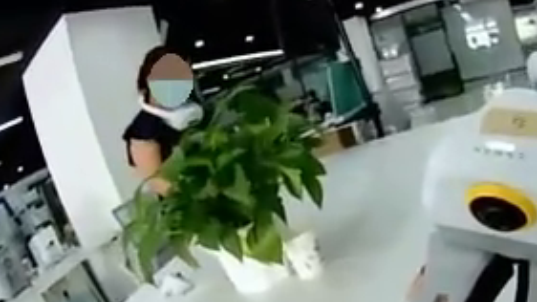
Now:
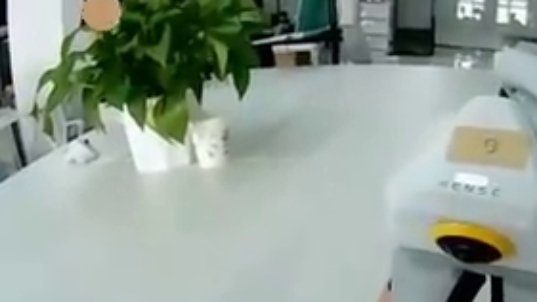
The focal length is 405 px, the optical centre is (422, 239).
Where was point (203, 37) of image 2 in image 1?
[271, 165]
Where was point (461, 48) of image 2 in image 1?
[489, 77]
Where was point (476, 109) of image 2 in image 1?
moved
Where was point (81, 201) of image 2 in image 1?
out of view
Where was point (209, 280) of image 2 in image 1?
out of view
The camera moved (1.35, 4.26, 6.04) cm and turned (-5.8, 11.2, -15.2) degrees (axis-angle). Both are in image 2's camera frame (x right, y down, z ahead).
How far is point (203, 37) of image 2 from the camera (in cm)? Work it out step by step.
In image 1: (271, 165)
Lens distortion: too large to triangulate
Depth ≈ 45.5 cm
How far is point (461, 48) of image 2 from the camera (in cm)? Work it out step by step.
In image 1: (489, 77)
Lens distortion: too large to triangulate
Depth ≈ 535.0 cm
